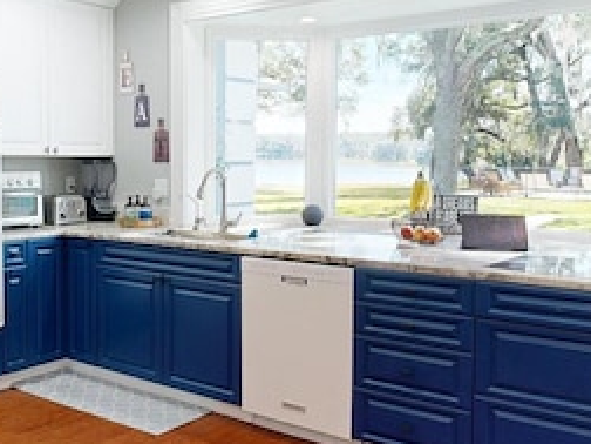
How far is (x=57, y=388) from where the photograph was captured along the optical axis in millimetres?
4108

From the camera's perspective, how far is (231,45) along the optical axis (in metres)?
4.60

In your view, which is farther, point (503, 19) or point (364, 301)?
point (503, 19)

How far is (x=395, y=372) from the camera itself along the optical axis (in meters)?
3.24

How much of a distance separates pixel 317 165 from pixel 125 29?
4.94 feet

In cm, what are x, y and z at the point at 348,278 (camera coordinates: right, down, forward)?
(21, 24, 330)

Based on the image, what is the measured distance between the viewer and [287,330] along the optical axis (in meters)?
3.49

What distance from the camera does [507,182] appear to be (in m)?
4.06

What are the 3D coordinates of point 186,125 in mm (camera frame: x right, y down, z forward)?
(-656, -572, 4461)

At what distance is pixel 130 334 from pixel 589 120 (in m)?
2.55

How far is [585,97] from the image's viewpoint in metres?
3.86

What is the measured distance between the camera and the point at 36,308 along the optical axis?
13.8 ft

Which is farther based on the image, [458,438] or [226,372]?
[226,372]

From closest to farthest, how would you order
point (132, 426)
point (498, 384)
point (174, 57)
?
point (498, 384) < point (132, 426) < point (174, 57)

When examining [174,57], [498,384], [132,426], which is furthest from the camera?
[174,57]

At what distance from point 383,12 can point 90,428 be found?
2.65 meters

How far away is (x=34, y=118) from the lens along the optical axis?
4310mm

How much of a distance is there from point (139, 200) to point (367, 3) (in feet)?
5.95

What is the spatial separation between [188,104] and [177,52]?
317 mm

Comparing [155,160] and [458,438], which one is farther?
[155,160]

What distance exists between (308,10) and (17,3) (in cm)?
167

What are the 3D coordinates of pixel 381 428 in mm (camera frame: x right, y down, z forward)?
(342, 861, 3283)

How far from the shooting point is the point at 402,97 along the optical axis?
4.33m
